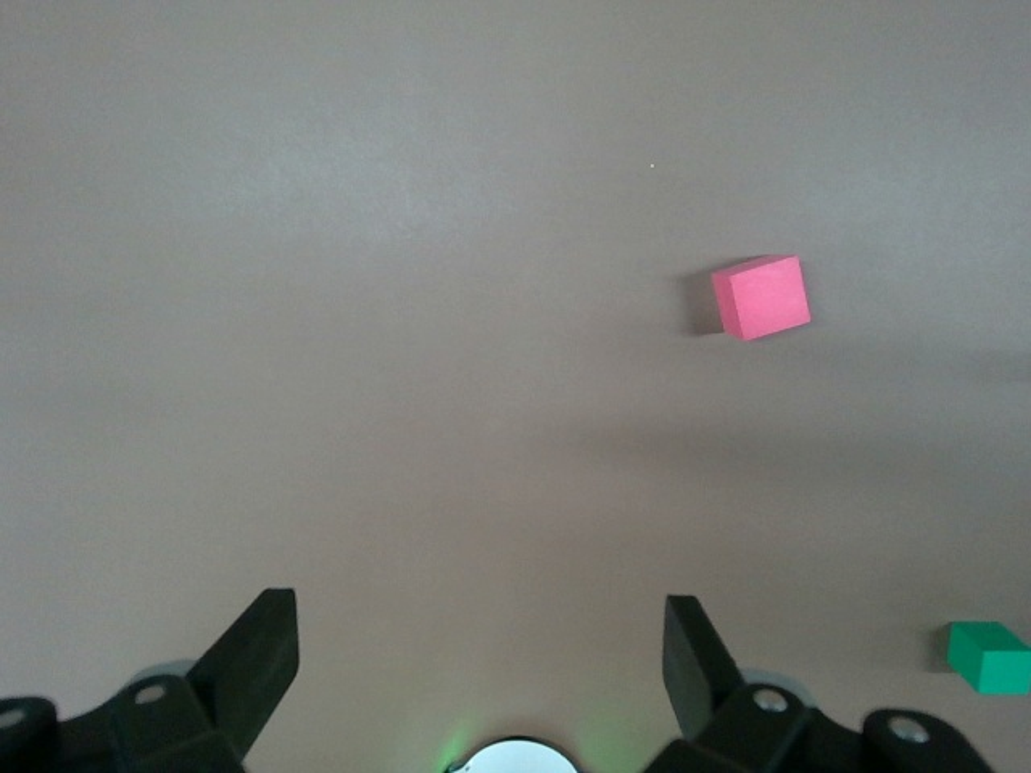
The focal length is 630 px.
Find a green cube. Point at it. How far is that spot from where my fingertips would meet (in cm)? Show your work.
Where the fingertips would meet: at (481, 629), depth ≈ 16.4 cm
Green cube: at (989, 656), depth ≈ 62.3 cm
Ahead = object depth − fingertip depth = 62.3 − 16.4 = 45.9 cm
Right of the fingertips ≈ 48.3 cm
Down from the fingertips ≈ 20.2 cm
Total distance = √(ahead² + right² + down²) = √(45.9² + 48.3² + 20.2²) = 69.6 cm
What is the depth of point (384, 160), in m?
0.58
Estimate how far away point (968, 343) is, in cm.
59.6
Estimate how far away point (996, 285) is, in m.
0.58
